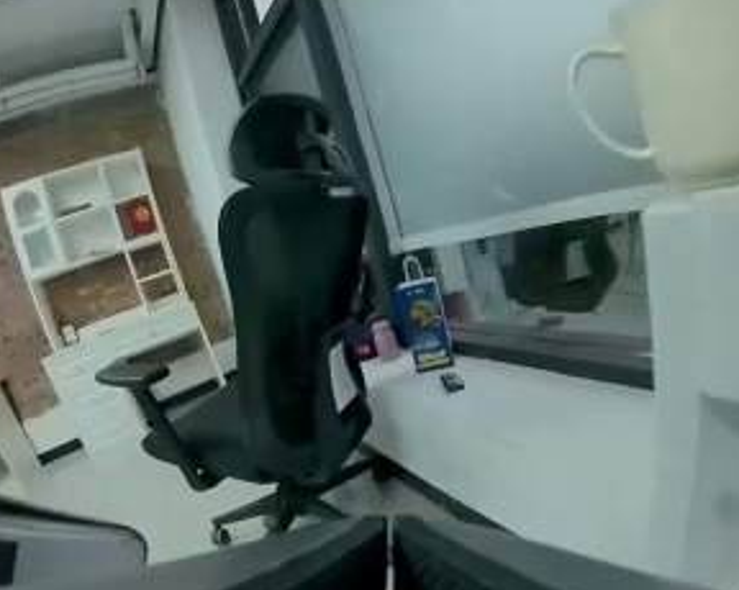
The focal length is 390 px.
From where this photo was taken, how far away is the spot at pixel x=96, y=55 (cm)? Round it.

From the lens, the spot at pixel x=96, y=55 is about 223 centimetres away.

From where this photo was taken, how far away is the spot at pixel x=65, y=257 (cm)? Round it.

From the lens, the spot at pixel x=65, y=257 is about 215 centimetres away.

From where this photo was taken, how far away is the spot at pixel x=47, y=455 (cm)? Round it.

From the lens, the spot at pixel x=47, y=455 is about 221 centimetres away.

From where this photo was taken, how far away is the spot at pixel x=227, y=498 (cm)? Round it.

From the lens, the spot at pixel x=227, y=498 is about 141 centimetres away.

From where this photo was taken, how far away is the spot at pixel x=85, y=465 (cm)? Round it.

From the lens, the spot at pixel x=85, y=465 is about 205 centimetres away.

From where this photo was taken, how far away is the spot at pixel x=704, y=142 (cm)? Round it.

From the lens, the spot at pixel x=704, y=142 is about 13 centimetres away.

